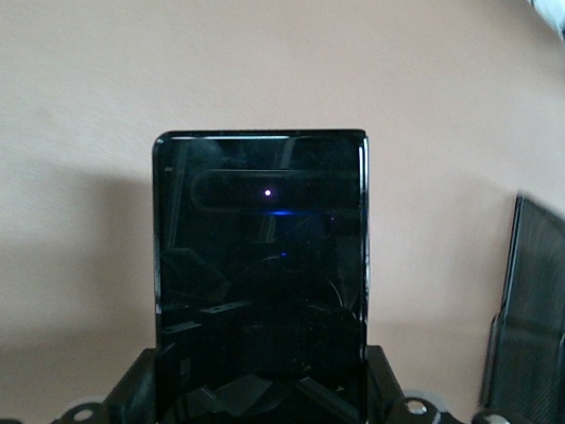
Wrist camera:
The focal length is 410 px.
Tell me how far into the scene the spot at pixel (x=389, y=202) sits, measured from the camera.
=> 13.0 inches
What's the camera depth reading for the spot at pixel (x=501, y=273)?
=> 16.4 inches
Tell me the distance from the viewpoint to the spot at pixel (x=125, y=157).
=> 8.8 inches
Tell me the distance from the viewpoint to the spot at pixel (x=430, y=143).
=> 14.0 inches
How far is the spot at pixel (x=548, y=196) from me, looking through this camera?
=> 18.3 inches
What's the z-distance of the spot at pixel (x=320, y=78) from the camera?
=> 11.4 inches
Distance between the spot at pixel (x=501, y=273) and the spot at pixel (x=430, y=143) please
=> 6.6 inches
